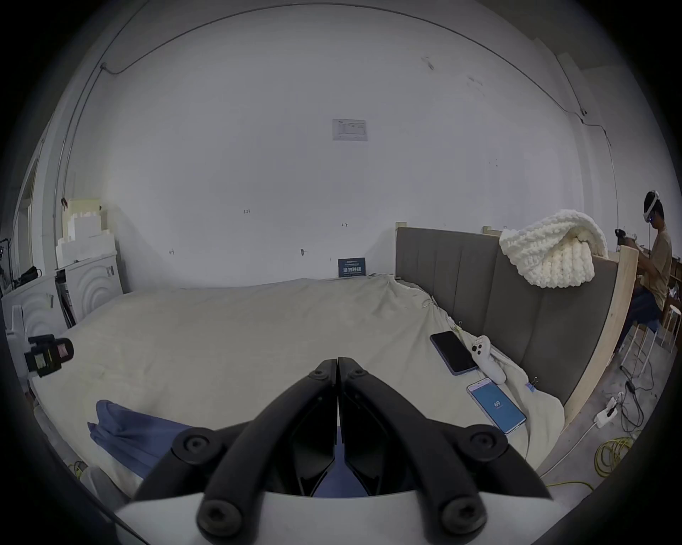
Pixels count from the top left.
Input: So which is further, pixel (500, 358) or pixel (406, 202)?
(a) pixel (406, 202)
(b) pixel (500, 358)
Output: (a)
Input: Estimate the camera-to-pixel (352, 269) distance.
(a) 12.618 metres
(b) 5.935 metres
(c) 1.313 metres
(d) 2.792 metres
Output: (c)
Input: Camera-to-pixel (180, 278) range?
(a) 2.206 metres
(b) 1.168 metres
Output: (b)
